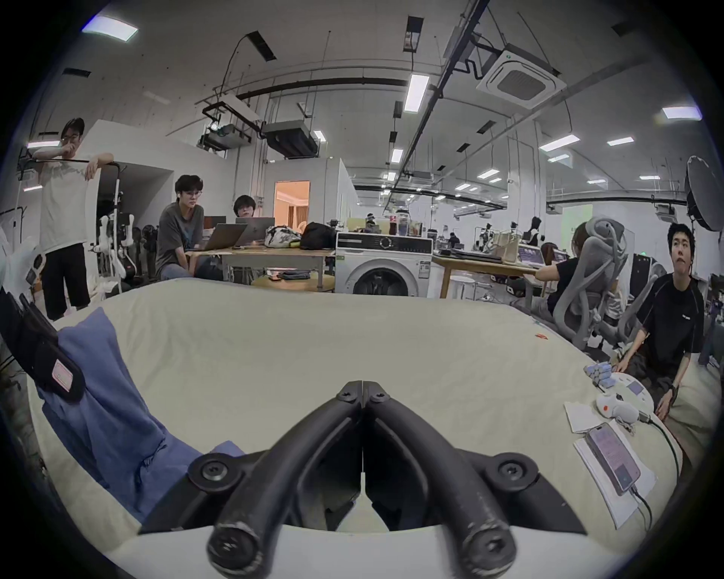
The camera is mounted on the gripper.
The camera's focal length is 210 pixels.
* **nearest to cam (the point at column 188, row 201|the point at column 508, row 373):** The point at column 508, row 373.
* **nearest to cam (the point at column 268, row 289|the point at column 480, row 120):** The point at column 268, row 289.
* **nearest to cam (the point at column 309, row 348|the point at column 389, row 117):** The point at column 309, row 348.
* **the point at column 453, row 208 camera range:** 718.8 centimeters.
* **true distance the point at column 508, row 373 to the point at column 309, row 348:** 47.3 centimeters.
